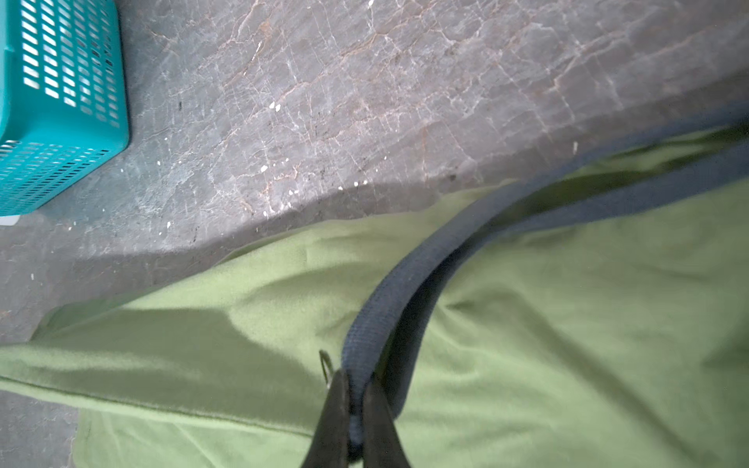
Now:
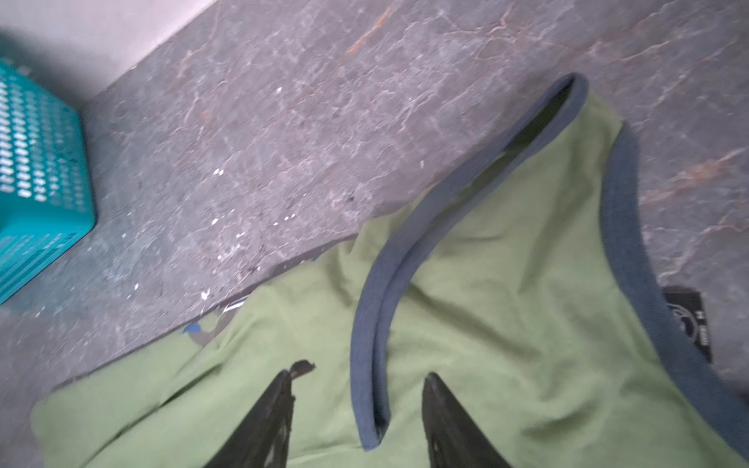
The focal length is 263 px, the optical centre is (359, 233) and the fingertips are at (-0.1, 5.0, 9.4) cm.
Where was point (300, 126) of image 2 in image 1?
[393, 61]
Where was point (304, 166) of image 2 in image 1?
[390, 119]
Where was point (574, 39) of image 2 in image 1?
out of view
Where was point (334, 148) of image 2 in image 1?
[439, 101]
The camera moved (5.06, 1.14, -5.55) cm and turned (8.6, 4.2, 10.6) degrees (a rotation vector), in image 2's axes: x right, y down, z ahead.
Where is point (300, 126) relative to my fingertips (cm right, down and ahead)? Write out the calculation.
In image 1: (393, 61)
Lens distortion: small
With the camera's turn undone = (393, 61) rotated by (-8.6, -4.2, -10.6) degrees = (346, 112)
Disparity in x = 346 - 300 = 46 px
Pixels from centre = 346 - 359 = -13 px
Depth = (focal length * move right - pixels from centre * move ahead) / disparity = (263 * 5.06 - (-13) * (-5.55)) / 46 = (1330.78 - 72.15) / 46 = 1258.63 / 46 = 27.4 cm
Right of the camera ~ -6.1 cm
Down from the camera ~ -10.4 cm
From the fingertips = (right, down, depth) - fingertips = (-6.1, -10.4, 27.4) - (-0.1, 5.0, 9.4) = (-6.0, -15.4, 18.0) cm
If I closed now, would that point be between the fingertips? no
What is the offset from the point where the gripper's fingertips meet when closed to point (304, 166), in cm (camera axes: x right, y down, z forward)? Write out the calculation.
In image 1: (390, 119)
Lens distortion: small
With the camera's turn undone = (390, 119) rotated by (-8.6, -4.2, -10.6) degrees = (353, 162)
Disparity in x = 353 - 304 = 49 px
Pixels from centre = 353 - 359 = -6 px
Depth = (focal length * move right - pixels from centre * move ahead) / disparity = (263 * 5.06 - (-6) * (-5.55)) / 49 = (1330.78 - 33.3) / 49 = 1297.48 / 49 = 26.5 cm
Right of the camera ~ -5.5 cm
Down from the camera ~ -6.3 cm
From the fingertips = (right, down, depth) - fingertips = (-5.5, -6.3, 26.5) - (-0.1, 5.0, 9.4) = (-5.4, -11.3, 17.1) cm
If I closed now, would that point be between the fingertips? no
